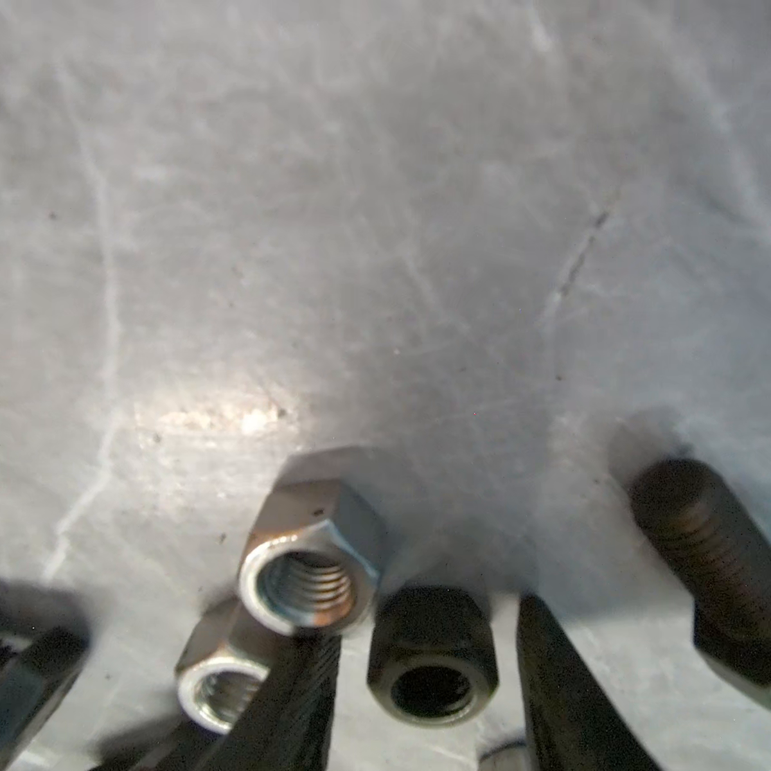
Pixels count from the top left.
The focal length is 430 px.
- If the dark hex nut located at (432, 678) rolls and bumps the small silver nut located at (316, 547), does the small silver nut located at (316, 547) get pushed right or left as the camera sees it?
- left
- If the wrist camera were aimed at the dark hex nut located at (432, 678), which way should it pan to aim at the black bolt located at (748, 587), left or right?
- right
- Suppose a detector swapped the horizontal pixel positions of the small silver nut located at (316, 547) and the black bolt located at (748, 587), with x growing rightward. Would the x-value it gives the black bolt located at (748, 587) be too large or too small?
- too small
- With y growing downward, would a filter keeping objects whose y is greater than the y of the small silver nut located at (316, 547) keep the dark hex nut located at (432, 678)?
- yes
